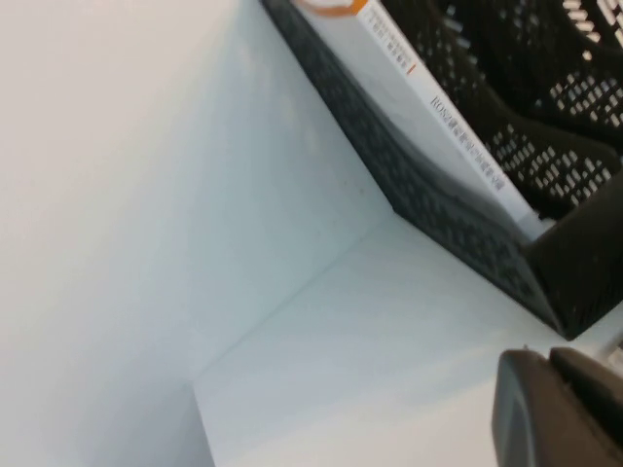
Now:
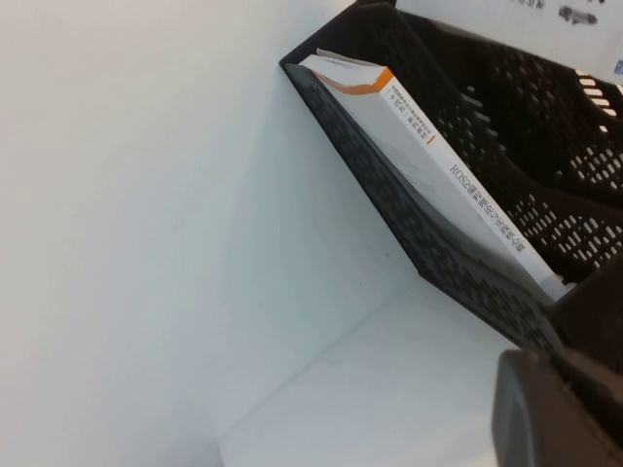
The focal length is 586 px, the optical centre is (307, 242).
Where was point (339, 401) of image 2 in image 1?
[312, 338]
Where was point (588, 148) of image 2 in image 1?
[569, 76]
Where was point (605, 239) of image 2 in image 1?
[585, 173]
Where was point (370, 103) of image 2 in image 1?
[346, 27]
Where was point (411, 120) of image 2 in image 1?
[390, 47]
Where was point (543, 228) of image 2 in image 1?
[521, 161]
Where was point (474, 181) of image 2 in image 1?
[455, 115]
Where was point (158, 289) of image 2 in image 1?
[122, 228]
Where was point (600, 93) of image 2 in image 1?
[584, 17]
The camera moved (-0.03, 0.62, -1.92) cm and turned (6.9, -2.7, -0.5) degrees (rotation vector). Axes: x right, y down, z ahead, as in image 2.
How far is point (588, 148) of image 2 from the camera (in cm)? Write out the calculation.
In image 1: (569, 76)
Lens distortion: small
With the camera's turn undone = (569, 76) rotated by (-6.9, 2.7, 0.5) degrees = (597, 150)
Disparity in x = 597 - 588 = 9 px, too small to triangulate
Estimated depth ~ 57.4 cm
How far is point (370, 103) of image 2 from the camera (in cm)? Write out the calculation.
In image 1: (346, 27)
Lens distortion: small
With the camera's turn undone = (346, 27) rotated by (-6.9, 2.7, 0.5) degrees = (374, 104)
Disparity in x = 374 - 370 = 4 px, too small to triangulate
Estimated depth ~ 35.6 cm
